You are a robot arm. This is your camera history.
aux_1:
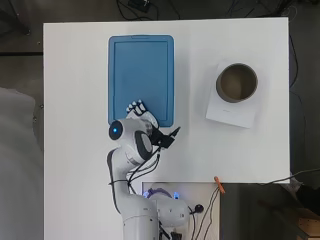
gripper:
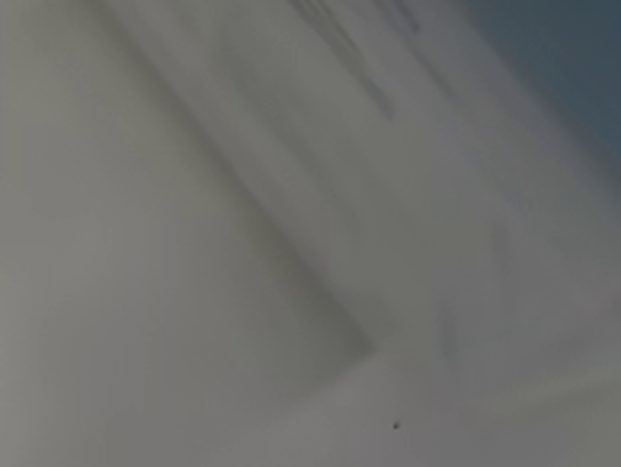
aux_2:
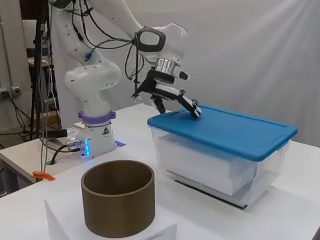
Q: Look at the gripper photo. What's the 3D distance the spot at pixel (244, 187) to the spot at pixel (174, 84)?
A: Close to 0.043 m.
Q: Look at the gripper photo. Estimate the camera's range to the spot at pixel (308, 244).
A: The spot at pixel (308, 244) sits about 0.294 m away.
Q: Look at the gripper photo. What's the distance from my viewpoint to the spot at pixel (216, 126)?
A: It's about 0.302 m away.
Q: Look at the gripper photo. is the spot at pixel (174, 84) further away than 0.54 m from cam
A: No.
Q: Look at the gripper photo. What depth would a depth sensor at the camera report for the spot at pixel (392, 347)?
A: Depth: 0.290 m.
